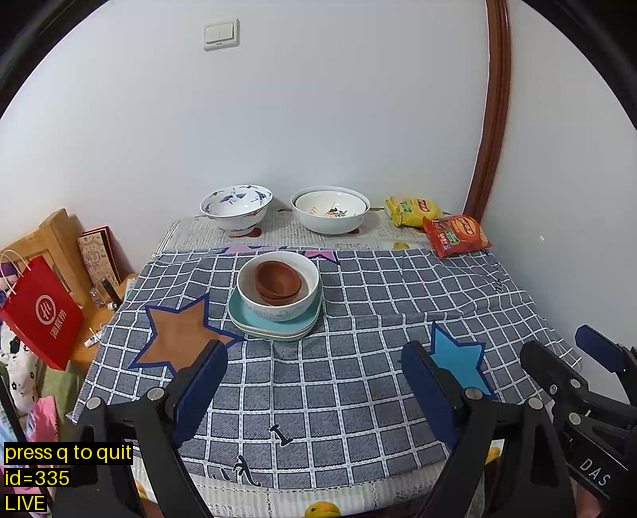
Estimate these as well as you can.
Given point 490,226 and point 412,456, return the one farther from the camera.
point 490,226
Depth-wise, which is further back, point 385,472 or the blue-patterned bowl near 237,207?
blue-patterned bowl near 237,207
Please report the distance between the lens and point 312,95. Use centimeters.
49.6
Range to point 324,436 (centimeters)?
25.3
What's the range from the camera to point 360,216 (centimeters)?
53.4
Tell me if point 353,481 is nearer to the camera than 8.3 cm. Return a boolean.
false
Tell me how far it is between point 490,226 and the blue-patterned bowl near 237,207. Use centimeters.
81.9
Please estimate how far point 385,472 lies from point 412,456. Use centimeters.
4.1
